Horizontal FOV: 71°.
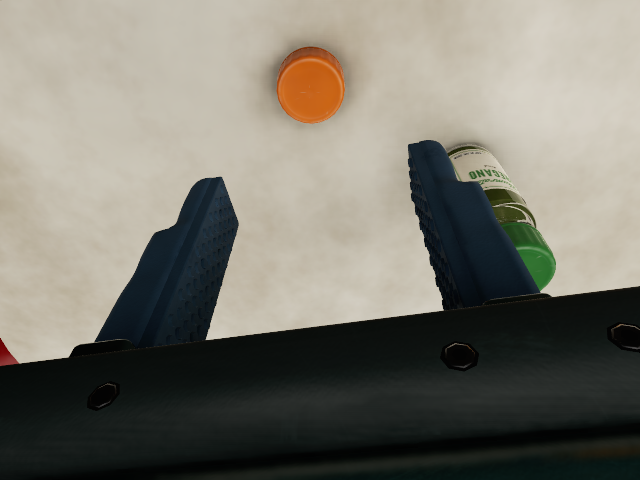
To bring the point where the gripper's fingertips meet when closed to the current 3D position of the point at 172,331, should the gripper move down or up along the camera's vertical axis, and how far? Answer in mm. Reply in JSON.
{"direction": "down", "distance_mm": 38}

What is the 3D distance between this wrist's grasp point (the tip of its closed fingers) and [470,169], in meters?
0.143

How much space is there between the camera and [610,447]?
4.6 centimetres

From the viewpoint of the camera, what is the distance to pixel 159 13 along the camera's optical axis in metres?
0.241

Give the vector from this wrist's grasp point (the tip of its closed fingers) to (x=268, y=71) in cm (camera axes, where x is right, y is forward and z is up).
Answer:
(-2.9, 10.9, 7.9)

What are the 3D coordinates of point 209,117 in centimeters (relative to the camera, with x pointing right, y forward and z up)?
(-6.8, 27.7, 7.5)

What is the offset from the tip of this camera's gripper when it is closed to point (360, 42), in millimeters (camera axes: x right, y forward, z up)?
(23, 99, 92)

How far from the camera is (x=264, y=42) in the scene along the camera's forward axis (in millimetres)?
251

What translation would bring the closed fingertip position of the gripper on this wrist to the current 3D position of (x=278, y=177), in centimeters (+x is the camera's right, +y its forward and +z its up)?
(-2.7, 15.1, 2.4)

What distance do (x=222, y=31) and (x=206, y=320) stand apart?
18.9cm

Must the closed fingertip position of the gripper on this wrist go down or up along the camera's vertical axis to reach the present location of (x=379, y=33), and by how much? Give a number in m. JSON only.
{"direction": "up", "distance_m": 0.096}

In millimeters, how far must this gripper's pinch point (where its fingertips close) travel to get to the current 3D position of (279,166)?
152

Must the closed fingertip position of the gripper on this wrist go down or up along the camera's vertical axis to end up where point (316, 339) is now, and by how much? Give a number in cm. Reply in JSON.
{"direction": "down", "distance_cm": 3.3}

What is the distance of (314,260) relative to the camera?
0.347 m

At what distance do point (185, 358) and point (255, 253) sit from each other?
276 millimetres

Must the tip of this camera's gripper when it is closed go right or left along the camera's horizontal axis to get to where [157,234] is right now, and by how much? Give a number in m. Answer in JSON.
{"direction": "left", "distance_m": 0.045}

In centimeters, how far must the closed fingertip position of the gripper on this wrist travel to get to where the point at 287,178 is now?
15.5

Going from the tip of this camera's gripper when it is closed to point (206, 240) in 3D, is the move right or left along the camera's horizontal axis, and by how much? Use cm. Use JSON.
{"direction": "left", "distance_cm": 3.2}

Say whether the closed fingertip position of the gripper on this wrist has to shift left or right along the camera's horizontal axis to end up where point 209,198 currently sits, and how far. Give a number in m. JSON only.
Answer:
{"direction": "left", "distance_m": 0.033}
